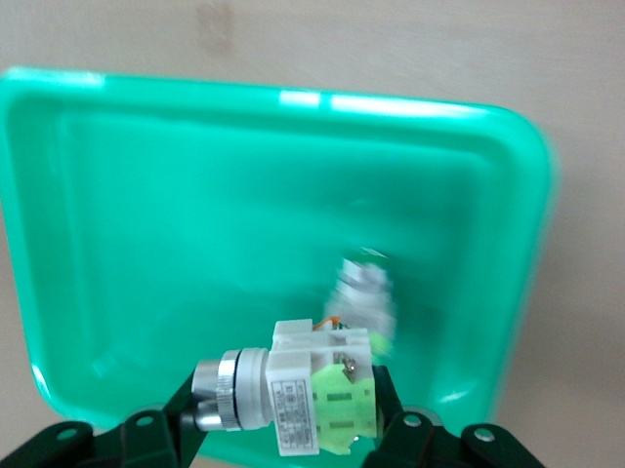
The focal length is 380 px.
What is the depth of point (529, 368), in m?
0.25
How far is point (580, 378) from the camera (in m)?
0.24
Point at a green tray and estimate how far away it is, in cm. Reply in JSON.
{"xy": [146, 196], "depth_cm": 27.1}
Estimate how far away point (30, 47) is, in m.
0.25
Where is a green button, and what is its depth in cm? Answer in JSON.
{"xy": [318, 401], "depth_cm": 13.0}
